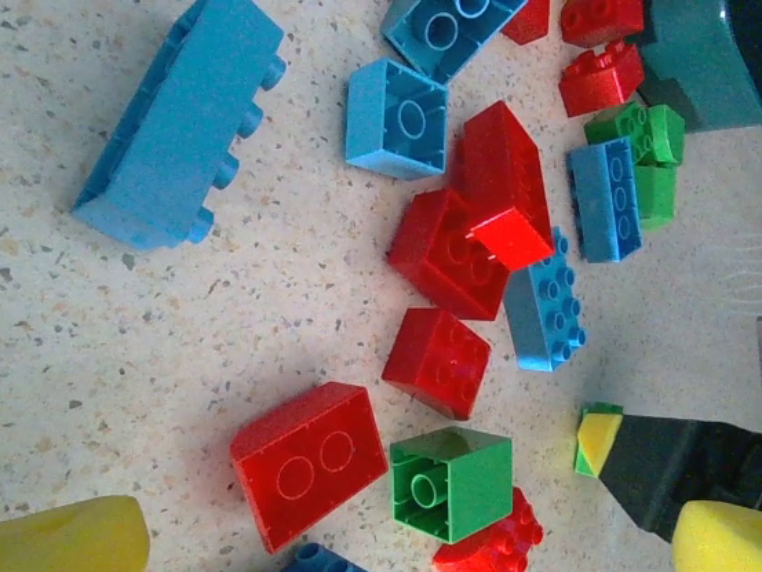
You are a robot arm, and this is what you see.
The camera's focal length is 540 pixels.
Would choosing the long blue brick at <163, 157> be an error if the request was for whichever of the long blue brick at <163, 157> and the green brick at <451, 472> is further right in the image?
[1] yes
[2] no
1
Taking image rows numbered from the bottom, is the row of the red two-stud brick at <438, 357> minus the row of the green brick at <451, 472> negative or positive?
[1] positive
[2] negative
1
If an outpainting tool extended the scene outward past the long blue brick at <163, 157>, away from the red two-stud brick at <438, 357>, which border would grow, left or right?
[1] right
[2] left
2
